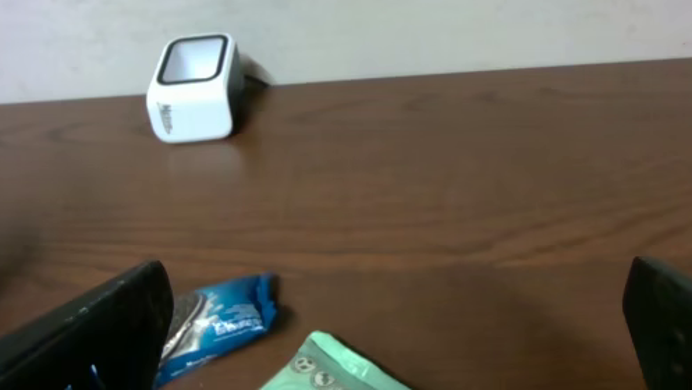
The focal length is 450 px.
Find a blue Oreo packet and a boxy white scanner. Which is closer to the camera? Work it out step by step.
Blue Oreo packet: at (223, 314), depth ≈ 26.6 cm
Boxy white scanner: at (195, 89), depth ≈ 48.2 cm
Depths: 26.6 < 48.2
Closer: blue Oreo packet
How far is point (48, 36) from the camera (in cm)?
59.8
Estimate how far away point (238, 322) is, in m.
0.264
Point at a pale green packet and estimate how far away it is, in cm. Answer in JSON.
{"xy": [329, 368], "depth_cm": 24.5}
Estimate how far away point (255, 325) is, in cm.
26.6
